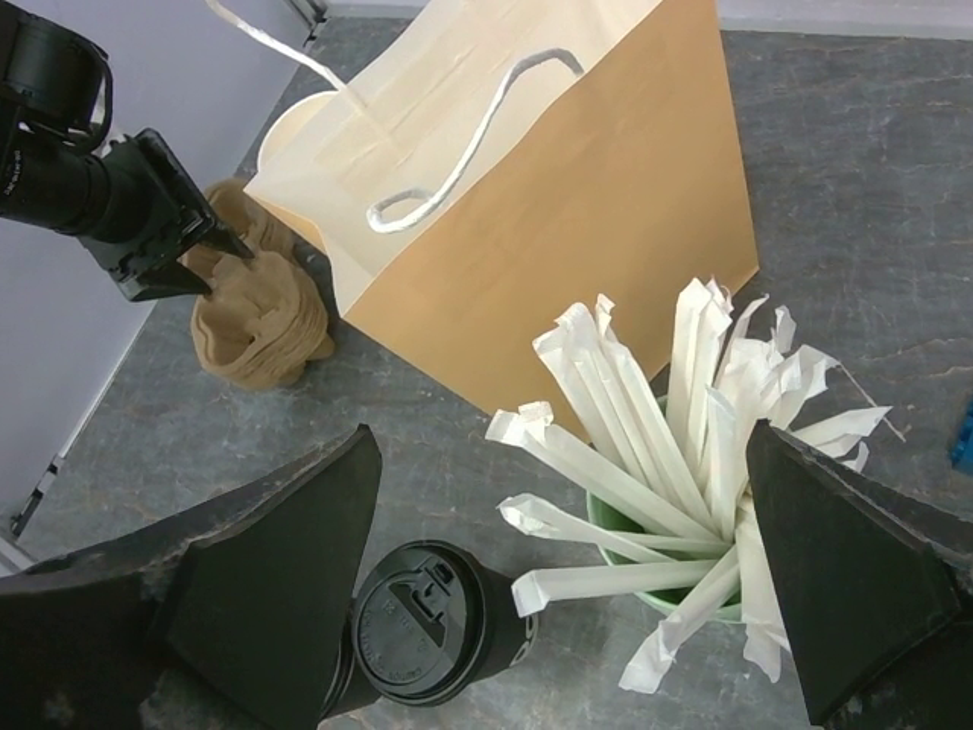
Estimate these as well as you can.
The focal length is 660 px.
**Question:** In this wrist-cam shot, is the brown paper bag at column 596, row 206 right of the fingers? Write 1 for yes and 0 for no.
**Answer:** 1

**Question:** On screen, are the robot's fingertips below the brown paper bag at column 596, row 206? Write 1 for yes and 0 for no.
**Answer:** 1

